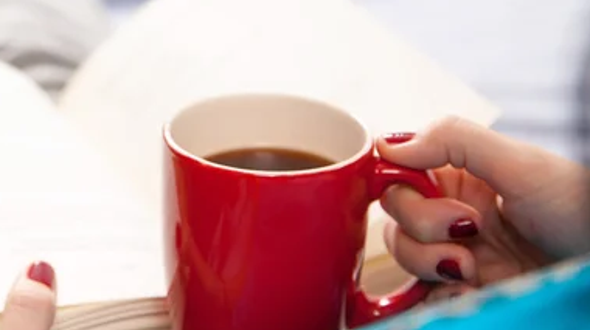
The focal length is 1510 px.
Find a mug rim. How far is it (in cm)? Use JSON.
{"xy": [269, 172], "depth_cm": 55.6}
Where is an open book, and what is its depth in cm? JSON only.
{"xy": [75, 152], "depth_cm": 71.6}
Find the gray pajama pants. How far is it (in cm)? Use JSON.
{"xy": [45, 44], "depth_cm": 86.1}
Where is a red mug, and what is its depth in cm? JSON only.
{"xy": [269, 234], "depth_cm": 56.5}
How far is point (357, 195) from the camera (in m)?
0.576
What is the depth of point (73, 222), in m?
0.657
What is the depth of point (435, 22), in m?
1.088
